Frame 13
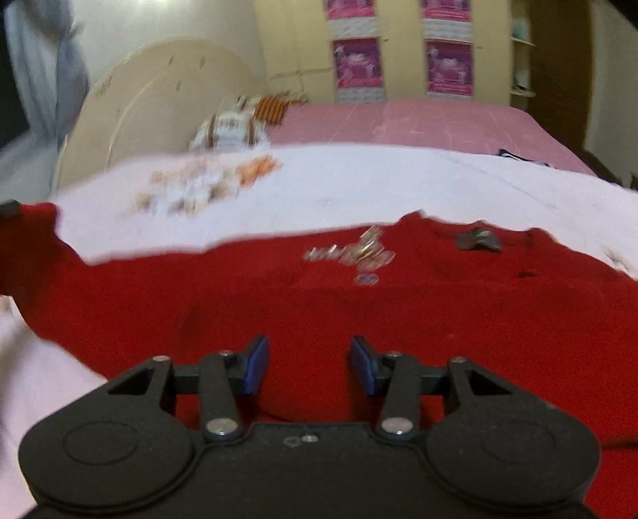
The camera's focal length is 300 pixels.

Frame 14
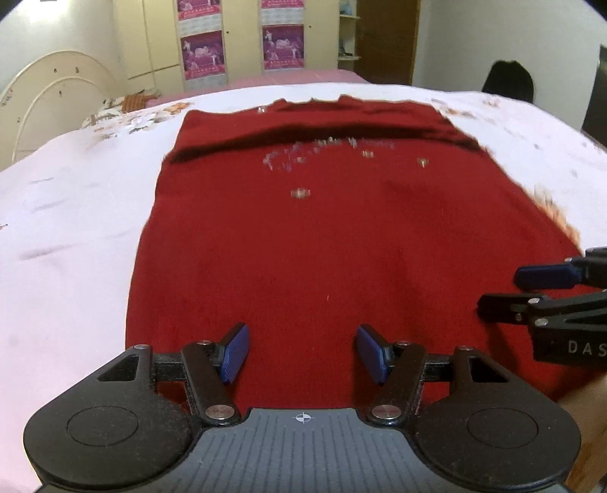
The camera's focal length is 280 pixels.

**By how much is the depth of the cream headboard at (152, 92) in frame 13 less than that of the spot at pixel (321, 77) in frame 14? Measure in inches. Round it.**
21 inches

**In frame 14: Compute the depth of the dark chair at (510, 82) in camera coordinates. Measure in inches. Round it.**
About 61 inches

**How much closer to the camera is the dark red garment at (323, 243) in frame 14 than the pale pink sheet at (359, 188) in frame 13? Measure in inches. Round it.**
5 inches

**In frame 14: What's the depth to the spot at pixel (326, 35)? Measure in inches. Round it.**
About 82 inches

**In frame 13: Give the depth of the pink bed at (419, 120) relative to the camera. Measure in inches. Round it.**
About 47 inches

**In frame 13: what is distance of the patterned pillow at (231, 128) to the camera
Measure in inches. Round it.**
About 48 inches

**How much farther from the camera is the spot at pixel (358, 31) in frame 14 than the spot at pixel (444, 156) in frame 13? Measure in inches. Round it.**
80 inches

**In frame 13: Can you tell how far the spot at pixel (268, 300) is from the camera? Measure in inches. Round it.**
About 7 inches

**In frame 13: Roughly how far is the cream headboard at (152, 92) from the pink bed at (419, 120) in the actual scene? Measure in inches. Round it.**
About 51 inches

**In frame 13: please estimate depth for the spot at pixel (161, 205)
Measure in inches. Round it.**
About 15 inches

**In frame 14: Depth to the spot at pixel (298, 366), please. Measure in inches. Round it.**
About 5 inches

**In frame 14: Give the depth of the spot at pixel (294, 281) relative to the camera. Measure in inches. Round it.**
About 7 inches

